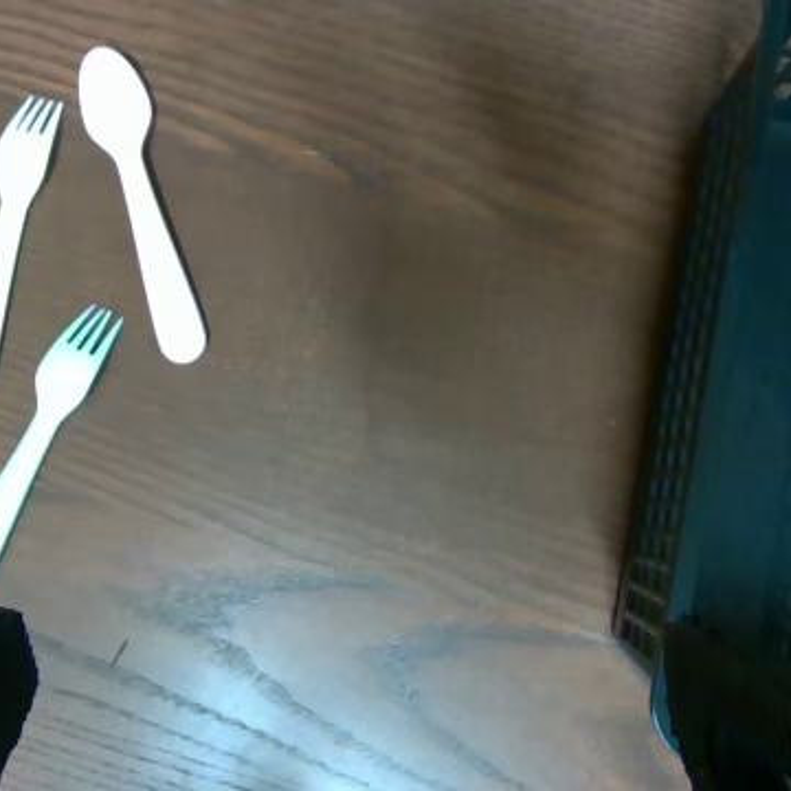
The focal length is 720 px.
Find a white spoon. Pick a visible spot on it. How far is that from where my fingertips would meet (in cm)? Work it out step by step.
Where the fingertips would meet: at (331, 649), depth: about 9.5 cm
White spoon: at (117, 106), depth: about 35.0 cm
Forward = object depth - fingertip depth = 35.0 - 9.5 = 25.5 cm
Right of the fingertips: about -10.8 cm
Down from the fingertips: about -17.7 cm
Total distance = sqrt(forward^2 + right^2 + down^2) = sqrt(25.5^2 + (-10.8)^2 + (-17.7)^2) = 32.9 cm
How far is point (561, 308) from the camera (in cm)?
33.8
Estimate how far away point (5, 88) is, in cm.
35.8
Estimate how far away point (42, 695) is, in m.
0.326
